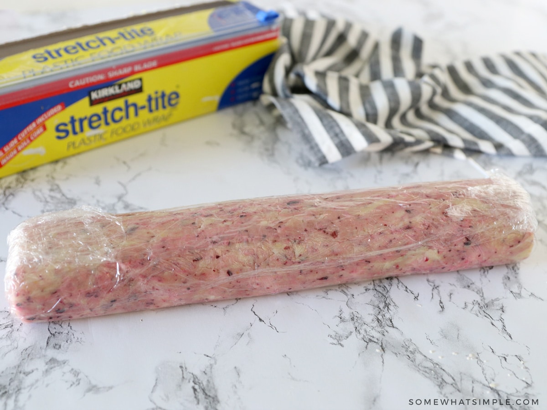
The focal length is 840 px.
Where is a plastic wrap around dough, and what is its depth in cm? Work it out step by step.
Pixel: (258, 245)
Edge pixels: (5, 275), (534, 218)
Span in pixels = √((534 − 5)² + (275 − 218)²) = 532 px
Real span ≈ 32.0 cm
Depth = focal length × real span ÷ span in pixels = 840 × 32.0 ÷ 532 = 50.5 cm
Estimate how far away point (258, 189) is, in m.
0.594
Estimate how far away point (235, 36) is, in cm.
64.1
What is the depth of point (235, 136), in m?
0.648
